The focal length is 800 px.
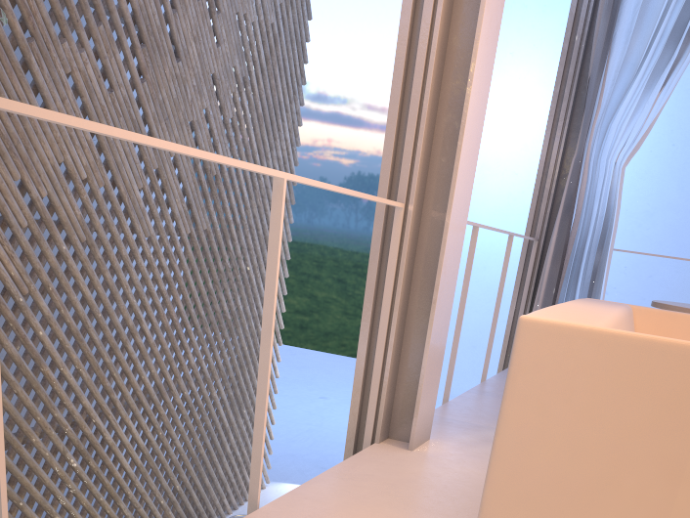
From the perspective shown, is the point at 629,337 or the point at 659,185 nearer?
the point at 629,337

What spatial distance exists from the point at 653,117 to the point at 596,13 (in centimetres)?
43

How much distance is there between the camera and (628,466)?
1130 millimetres

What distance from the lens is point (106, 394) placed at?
12.1ft

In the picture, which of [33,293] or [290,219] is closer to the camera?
[33,293]

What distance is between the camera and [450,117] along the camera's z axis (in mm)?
1832

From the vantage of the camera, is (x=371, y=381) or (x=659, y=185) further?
(x=659, y=185)

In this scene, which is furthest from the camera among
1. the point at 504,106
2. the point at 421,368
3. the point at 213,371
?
the point at 504,106

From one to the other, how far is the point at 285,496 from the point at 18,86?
2.11 meters

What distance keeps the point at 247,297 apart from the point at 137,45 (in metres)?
1.93

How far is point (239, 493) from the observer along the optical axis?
17.5 feet

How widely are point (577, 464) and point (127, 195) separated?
2.88 meters

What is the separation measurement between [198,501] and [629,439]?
153 inches

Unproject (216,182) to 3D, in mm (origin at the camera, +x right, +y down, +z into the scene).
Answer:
(-662, -354, 4651)

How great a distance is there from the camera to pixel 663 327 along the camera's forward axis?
2022 mm

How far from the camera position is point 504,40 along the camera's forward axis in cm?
990

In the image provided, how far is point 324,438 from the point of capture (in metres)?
7.64

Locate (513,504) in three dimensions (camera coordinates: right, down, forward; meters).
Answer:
(0.26, 0.35, 1.19)

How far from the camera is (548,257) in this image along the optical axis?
340 cm

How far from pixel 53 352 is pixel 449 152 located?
1.97 m

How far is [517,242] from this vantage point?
384 inches

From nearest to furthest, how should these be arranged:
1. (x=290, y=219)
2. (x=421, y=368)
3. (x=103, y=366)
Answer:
(x=421, y=368) → (x=103, y=366) → (x=290, y=219)

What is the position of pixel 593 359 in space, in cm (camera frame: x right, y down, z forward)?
(35, 13, 116)
